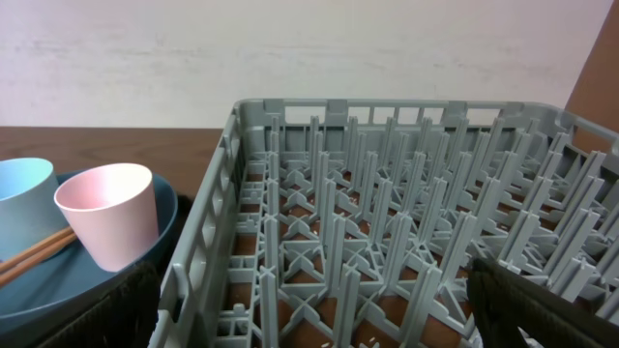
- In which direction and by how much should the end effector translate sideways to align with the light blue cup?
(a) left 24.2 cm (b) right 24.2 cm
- (a) left 24.2 cm
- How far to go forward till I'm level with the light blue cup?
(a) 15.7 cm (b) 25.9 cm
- (a) 15.7 cm
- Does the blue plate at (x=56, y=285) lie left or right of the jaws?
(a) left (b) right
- (a) left
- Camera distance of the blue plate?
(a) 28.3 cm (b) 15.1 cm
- (a) 28.3 cm
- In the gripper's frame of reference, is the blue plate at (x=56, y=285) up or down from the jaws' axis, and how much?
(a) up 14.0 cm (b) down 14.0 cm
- (b) down 14.0 cm
